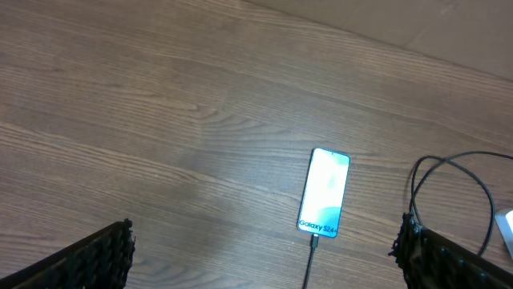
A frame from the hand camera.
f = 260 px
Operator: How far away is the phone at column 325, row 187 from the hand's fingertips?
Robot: Roughly 0.418 meters.
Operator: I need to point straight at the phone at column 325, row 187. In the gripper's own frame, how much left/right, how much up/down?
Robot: 0.127 meters right / 0.215 meters down.
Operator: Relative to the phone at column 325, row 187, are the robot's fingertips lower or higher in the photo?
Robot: Lower.
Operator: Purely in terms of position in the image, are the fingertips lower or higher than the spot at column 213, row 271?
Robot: Higher.
